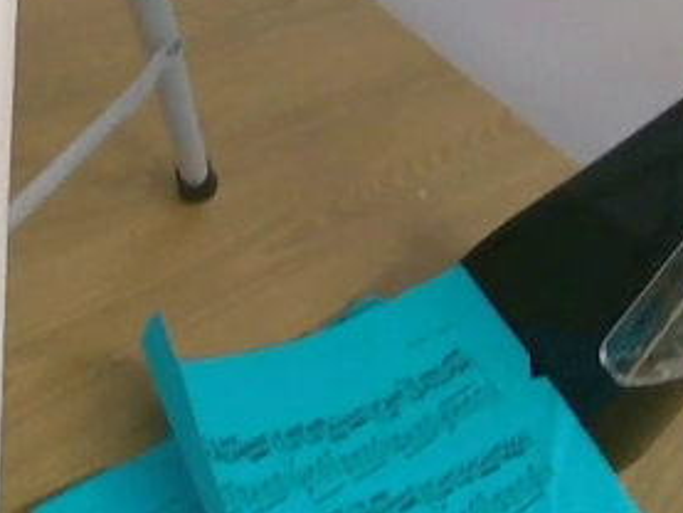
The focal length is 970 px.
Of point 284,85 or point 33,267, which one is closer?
point 33,267

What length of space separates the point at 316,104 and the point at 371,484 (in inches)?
10.49

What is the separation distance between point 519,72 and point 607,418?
379 millimetres

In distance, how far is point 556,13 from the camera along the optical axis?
70.7cm

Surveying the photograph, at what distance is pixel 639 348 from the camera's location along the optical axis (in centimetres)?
40.1

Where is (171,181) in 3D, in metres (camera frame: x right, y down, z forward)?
(-0.083, -0.037, 0.464)

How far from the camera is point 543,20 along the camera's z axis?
71.2cm

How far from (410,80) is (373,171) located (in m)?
0.126

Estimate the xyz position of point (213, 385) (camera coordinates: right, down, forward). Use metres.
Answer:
(-0.051, 0.051, 0.381)

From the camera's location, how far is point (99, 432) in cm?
34.6

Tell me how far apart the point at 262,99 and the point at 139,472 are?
0.275m

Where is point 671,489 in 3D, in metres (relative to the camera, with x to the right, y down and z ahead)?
(0.154, 0.109, 0.472)

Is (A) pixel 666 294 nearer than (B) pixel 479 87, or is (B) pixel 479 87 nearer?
(A) pixel 666 294

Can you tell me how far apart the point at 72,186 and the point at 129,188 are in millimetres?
28

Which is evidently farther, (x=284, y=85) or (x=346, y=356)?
(x=284, y=85)

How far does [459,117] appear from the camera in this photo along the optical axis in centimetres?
64.7

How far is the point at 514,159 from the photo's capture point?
638 millimetres

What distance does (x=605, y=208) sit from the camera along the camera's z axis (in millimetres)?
407

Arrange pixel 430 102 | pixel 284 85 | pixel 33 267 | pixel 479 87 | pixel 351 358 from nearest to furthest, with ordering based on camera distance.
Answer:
pixel 33 267 → pixel 351 358 → pixel 284 85 → pixel 430 102 → pixel 479 87

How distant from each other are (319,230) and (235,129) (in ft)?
0.255

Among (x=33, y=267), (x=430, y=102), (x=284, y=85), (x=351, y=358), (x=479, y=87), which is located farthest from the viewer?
(x=479, y=87)

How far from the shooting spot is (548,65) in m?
0.721

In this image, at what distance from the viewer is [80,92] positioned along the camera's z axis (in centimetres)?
48.2
